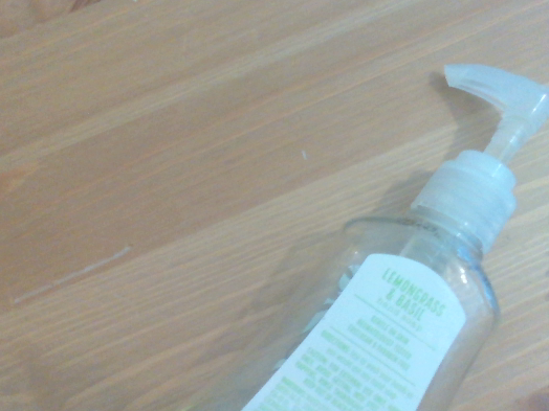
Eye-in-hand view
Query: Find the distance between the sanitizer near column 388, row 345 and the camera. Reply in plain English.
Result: The estimated depth of the sanitizer near column 388, row 345 from the camera is 0.168 metres.
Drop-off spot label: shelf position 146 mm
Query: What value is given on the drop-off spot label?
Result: The drop-off spot label gives 146 mm.
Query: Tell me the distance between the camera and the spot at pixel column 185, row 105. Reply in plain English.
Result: Along the camera's viewing axis, the spot at pixel column 185, row 105 is 0.228 metres out.
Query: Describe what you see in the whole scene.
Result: A clear pump bottle lies on a wooden surface with visible grain and a pale scratch-like mark. The bottle has a whitish pump top and a white label with green text reading "Lemongrass & Basil". The image is slightly blurry.
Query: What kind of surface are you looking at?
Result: A light brown wooden surface
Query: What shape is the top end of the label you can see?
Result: Rounded, like an arch
